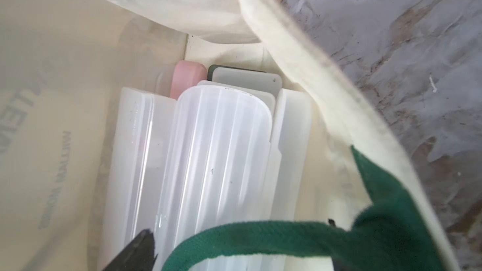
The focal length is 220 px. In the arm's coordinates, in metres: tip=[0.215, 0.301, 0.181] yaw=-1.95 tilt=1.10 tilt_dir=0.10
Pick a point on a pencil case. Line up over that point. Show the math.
Pencil case: pixel (221, 157)
Going straight down, the gripper lands at: (363, 234)
Gap right in the picture ~ -0.032 m
Gap up in the picture ~ 0.043 m
Picture right, in the arm's axes = (cos(yaw), sin(yaw)) = (cos(-1.95), sin(-1.95)) = (-0.370, -0.929)
Picture up, in the arm's axes = (-sin(yaw), cos(yaw)) = (0.929, -0.370)
Move = gap right * picture right + gap up * picture up = -0.032 * (-0.370, -0.929) + 0.043 * (0.929, -0.370) = (0.052, 0.014) m
Goal = tip + move = (0.215, 0.301) + (0.052, 0.014) = (0.267, 0.315) m
Distance to move = sqrt(0.052**2 + 0.014**2) = 0.054 m
Lined up before the move (within 0.02 m)? 0.054 >= 0.02, so no
